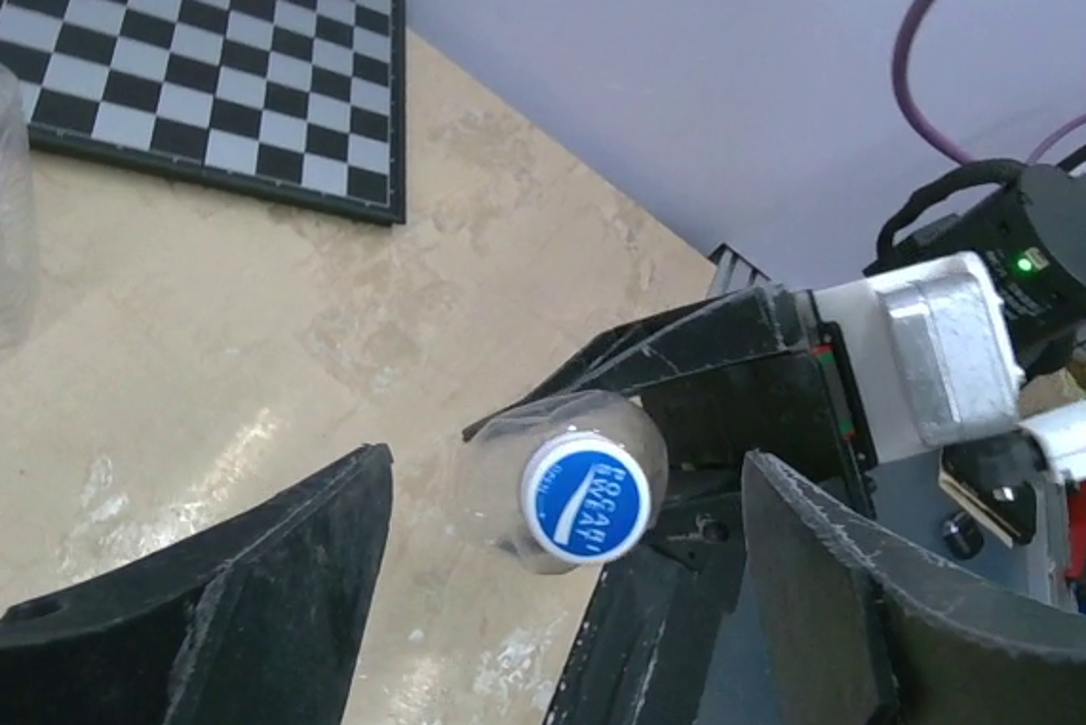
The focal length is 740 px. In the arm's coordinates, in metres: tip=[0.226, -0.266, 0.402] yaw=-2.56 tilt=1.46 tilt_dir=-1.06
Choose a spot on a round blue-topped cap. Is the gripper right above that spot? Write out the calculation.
Round blue-topped cap: pixel (586, 501)
Where the gripper would land: (510, 505)
Offset right in the picture ≈ 0.016 m
Offset up in the picture ≈ 0.001 m
Picture right, in the arm's axes = (cos(yaw), sin(yaw)) = (cos(-2.56), sin(-2.56)) = (-0.836, -0.549)
Picture up, in the arm's axes = (-sin(yaw), cos(yaw)) = (0.549, -0.836)
Move = offset right · picture right + offset up · picture up = 0.016 · (-0.836, -0.549) + 0.001 · (0.549, -0.836) = (-0.013, -0.010) m
Goal = tip + move = (0.226, -0.266) + (-0.013, -0.010) = (0.213, -0.276) m
Length of the move = √((-0.013)² + (-0.010)²) = 0.016 m
Lined up (within 0.02 m)? 0.016 < 0.02, so yes
